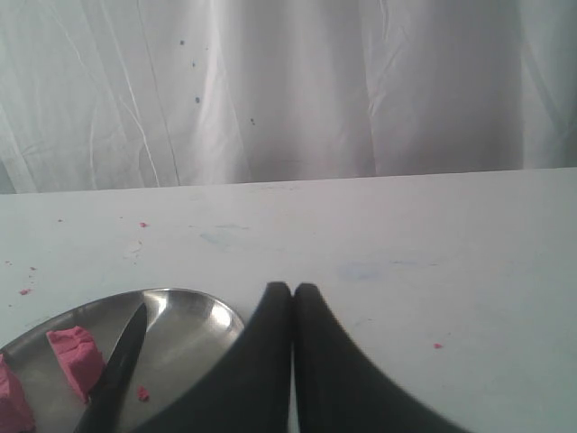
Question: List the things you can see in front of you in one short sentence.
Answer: I can see a metallic round dish holding pinkish-red pieces and a long dark object, a white table with small red bits on it, a pale sheet behind it, and dark gripper fingers.

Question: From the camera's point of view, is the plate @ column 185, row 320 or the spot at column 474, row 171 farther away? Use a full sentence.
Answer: Looking at the spot at column 474, row 171 and the plate @ column 185, row 320, the one further back is the spot at column 474, row 171.

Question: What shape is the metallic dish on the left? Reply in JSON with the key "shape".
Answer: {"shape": "round"}

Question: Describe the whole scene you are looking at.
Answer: A white tabletop stretches out in front of a pale, wrinkled sheet hanging at the back. On the left, partly out of view, is a shiny metallic dish with pinkish-red chunks and a long dark object in it, and small red bits are scattered on the table. My dark gripper fingers reach up from the bottom of the view.

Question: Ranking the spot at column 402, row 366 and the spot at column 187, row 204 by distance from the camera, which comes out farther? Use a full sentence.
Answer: Comparing the spot at column 402, row 366 with the spot at column 187, row 204, the object at greater depth is the spot at column 187, row 204.

